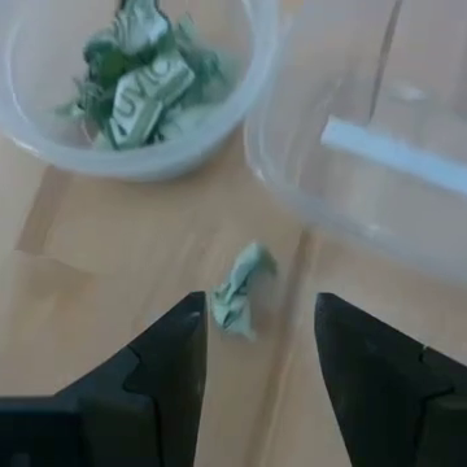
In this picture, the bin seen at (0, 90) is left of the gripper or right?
left
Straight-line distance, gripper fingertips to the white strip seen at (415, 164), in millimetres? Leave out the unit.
154
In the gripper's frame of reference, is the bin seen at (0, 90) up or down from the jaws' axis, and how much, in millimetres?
54 up
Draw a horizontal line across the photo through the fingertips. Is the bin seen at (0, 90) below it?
no
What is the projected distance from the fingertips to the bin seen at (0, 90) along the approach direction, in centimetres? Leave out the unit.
9.4
